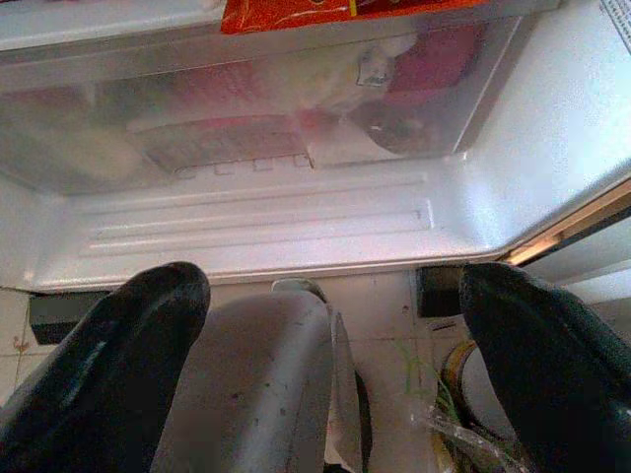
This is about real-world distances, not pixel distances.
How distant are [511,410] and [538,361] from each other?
0.018 metres

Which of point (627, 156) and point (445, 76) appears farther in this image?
point (445, 76)

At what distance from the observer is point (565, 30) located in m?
0.268

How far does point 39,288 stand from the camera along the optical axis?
1.817ft

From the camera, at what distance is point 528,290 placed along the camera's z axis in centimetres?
7.6

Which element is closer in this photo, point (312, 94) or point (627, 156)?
point (627, 156)

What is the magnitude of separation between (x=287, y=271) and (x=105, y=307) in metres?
0.432

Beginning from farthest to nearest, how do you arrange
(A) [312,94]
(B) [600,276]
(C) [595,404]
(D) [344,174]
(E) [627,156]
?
(D) [344,174] → (A) [312,94] → (B) [600,276] → (E) [627,156] → (C) [595,404]

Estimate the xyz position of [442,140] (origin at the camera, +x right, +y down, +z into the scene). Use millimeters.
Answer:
(150, -105, 460)

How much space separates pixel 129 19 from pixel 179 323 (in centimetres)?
24.7

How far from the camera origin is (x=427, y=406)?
1.704ft

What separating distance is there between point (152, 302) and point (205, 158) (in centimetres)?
46.2

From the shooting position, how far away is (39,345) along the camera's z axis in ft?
2.030

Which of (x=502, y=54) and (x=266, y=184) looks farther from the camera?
(x=266, y=184)

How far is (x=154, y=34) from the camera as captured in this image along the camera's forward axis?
0.274 metres

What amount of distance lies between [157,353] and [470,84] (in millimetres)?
359

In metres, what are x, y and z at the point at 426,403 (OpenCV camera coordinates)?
(0.149, 0.223, 0.521)

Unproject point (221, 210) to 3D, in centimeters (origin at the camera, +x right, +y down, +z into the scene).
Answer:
(-11.7, -2.8, 51.9)

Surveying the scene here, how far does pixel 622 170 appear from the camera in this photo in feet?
0.835

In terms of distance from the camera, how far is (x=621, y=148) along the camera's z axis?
0.826 feet

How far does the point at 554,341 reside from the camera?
0.067 m

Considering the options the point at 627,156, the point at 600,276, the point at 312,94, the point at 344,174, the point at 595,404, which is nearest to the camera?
the point at 595,404

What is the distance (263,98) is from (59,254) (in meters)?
0.383
